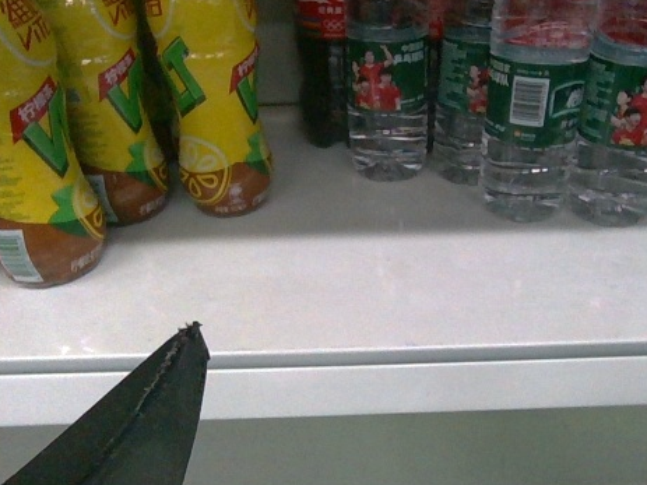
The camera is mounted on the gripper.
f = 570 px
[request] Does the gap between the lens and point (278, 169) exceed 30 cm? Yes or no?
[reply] yes
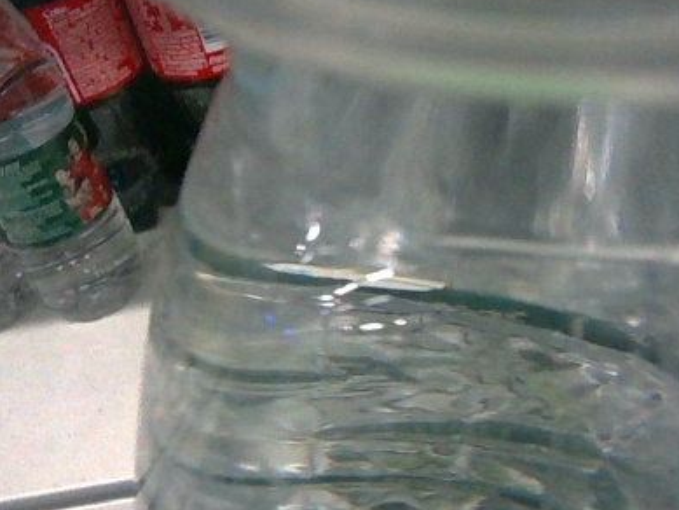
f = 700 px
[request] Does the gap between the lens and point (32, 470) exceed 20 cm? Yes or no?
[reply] yes
